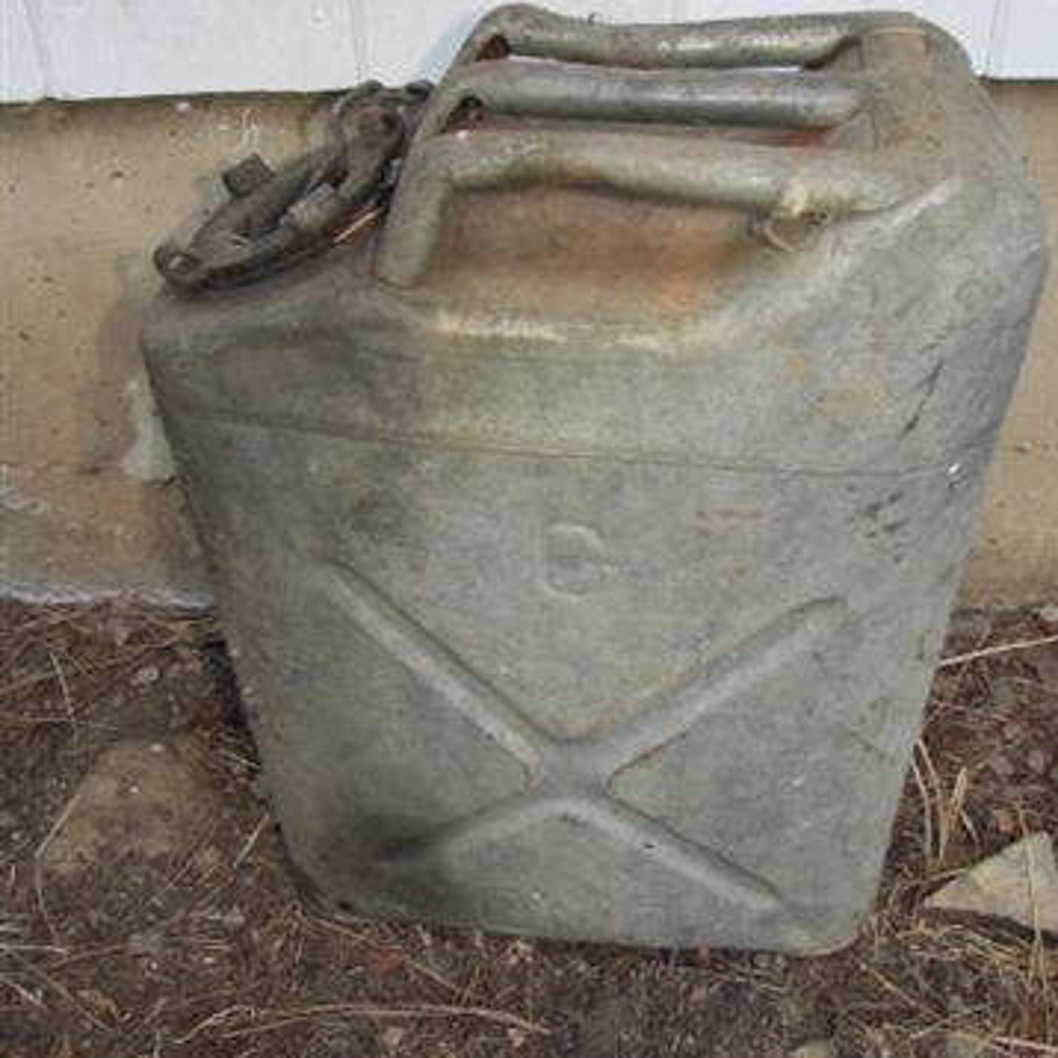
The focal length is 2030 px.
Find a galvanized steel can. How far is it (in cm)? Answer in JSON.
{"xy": [616, 477], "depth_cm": 79.1}
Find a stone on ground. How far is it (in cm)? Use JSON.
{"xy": [134, 811], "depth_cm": 108.5}
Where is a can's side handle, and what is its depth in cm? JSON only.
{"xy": [636, 178], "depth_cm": 74.2}
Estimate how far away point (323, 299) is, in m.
0.779
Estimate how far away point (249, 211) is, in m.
0.869
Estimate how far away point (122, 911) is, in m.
1.035
